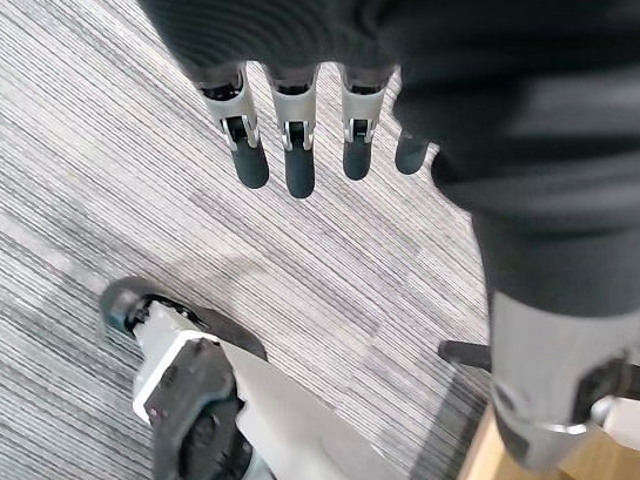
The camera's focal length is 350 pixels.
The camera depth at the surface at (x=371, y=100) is 5.3 inches.
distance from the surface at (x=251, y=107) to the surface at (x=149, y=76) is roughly 15.5 inches
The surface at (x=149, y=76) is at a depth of 17.7 inches.
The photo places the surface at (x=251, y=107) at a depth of 5.4 inches.
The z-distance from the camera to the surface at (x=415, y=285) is 21.1 inches.
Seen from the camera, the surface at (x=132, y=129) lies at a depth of 17.1 inches.
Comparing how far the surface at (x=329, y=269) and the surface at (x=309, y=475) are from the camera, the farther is the surface at (x=329, y=269).
